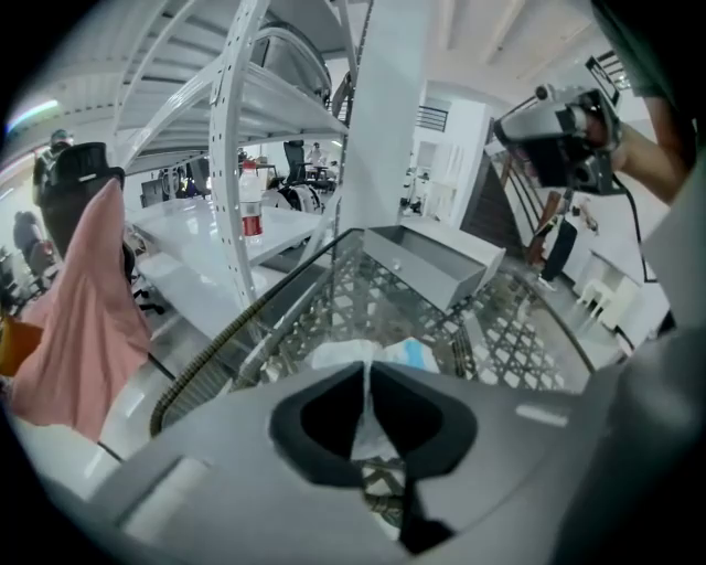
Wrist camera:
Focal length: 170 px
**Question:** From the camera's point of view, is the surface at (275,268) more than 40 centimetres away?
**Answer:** yep

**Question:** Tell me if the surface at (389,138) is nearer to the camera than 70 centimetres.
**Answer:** yep

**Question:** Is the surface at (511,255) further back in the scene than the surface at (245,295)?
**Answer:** yep

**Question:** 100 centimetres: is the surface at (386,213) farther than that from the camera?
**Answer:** nope

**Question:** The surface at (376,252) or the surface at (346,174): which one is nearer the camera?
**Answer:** the surface at (376,252)

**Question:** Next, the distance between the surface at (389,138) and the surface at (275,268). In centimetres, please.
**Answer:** 88 centimetres

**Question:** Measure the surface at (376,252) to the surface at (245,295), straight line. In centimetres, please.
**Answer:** 30 centimetres

